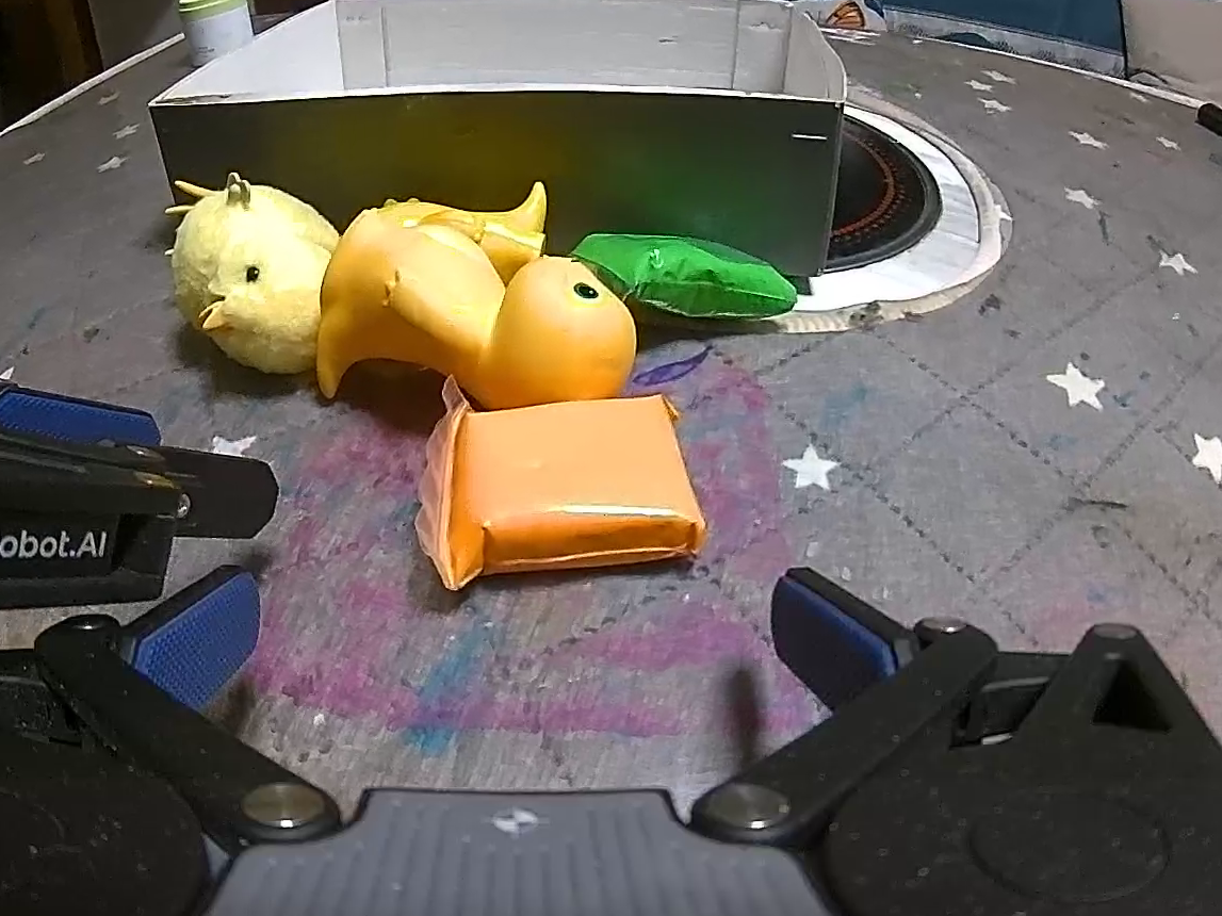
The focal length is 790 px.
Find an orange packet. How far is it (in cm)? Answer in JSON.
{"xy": [569, 493], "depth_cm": 18.4}
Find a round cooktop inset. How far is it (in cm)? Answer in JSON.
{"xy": [910, 222], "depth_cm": 32.8}
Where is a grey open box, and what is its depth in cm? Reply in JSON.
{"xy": [494, 168], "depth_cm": 28.1}
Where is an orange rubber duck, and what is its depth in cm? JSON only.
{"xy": [473, 307], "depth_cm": 21.3}
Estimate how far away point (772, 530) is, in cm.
19.6
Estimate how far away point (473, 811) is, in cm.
5.7
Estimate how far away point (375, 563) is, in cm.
19.7
